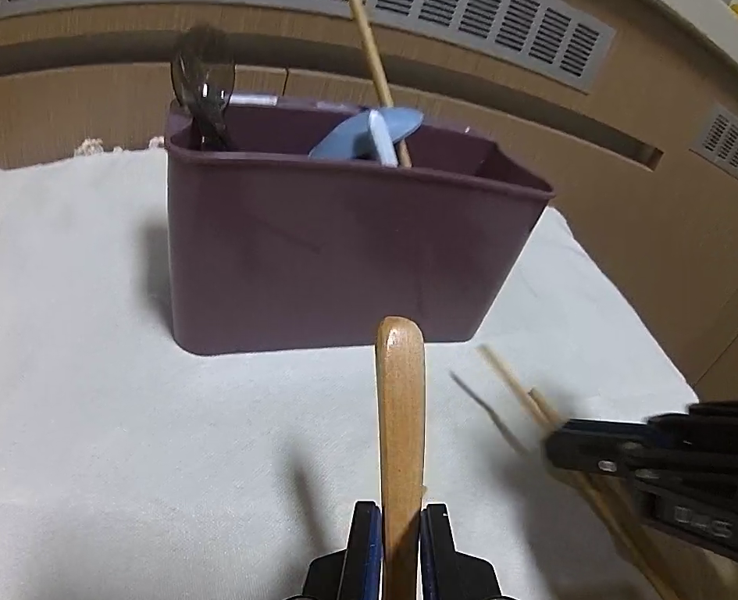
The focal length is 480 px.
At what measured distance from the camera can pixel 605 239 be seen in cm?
56.4

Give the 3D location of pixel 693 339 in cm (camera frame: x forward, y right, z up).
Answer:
(77.6, 62.5, -5.0)

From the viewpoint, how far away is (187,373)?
215 mm

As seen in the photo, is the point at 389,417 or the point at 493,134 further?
the point at 493,134

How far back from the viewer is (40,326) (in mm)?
212

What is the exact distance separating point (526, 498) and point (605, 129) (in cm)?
43.3

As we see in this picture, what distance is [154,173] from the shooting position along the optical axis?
348 millimetres

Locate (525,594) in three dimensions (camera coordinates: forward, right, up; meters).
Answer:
(0.162, 0.064, -0.119)

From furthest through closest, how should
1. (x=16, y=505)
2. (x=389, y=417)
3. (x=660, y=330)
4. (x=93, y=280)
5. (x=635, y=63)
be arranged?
(x=660, y=330), (x=635, y=63), (x=93, y=280), (x=16, y=505), (x=389, y=417)

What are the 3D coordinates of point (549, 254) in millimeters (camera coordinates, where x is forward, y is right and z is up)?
(416, 162, 46)

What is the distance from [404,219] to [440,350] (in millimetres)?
93

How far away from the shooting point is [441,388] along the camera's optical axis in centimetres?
24.8

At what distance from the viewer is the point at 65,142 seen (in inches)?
13.33

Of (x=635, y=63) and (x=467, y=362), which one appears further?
(x=635, y=63)

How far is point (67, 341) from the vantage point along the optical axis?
20.9cm

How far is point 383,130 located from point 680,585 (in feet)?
0.89

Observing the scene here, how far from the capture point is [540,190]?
22.7 centimetres

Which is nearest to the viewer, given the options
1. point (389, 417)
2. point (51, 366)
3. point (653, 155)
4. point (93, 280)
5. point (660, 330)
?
point (389, 417)

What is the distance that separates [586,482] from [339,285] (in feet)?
0.53

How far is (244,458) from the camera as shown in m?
0.19

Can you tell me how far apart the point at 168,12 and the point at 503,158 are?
273mm

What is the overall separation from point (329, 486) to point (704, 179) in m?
0.64

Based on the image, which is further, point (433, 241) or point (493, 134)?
point (493, 134)
